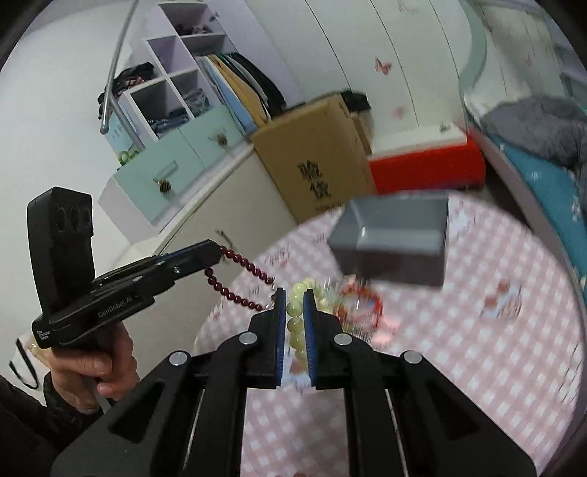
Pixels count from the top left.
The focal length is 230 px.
Query: is the camera less than 80 in away from point (478, 159)
(yes/no)
Result: yes
Query: 34 in: is point (371, 82) farther than that from the camera? (yes/no)
Result: yes
Query: Can you tell how far point (310, 113) is from the camera?
Result: About 33 in.
Query: How far does the camera sit from the pink checked tabletop @ (459, 349)?
Result: Roughly 6 in from the viewpoint.
